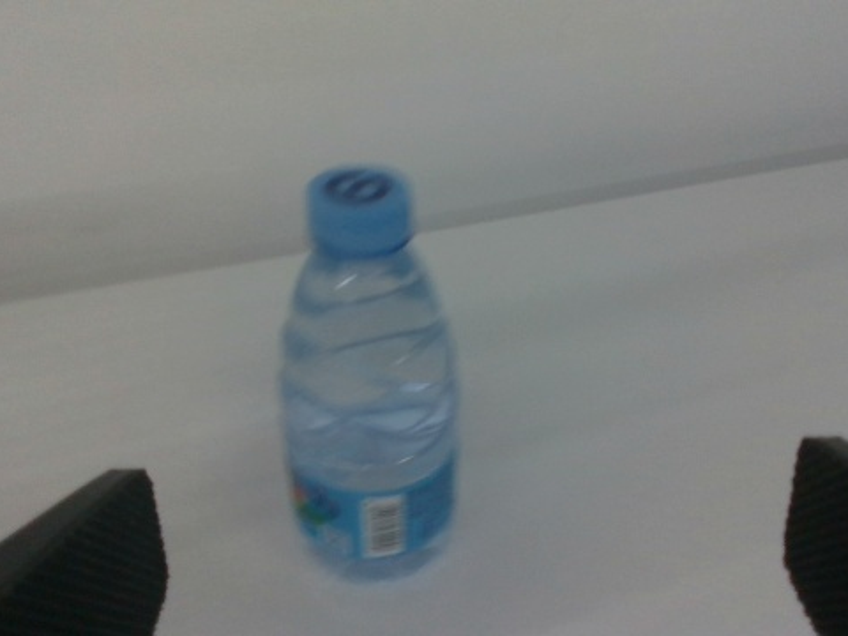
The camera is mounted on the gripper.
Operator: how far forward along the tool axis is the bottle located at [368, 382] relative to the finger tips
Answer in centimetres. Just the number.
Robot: 13.8
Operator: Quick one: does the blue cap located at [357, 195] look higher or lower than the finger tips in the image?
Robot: higher
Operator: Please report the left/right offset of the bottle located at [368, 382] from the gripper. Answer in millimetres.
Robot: 29 left
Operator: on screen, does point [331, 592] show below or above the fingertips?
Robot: below
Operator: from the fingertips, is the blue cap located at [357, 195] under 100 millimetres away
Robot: no
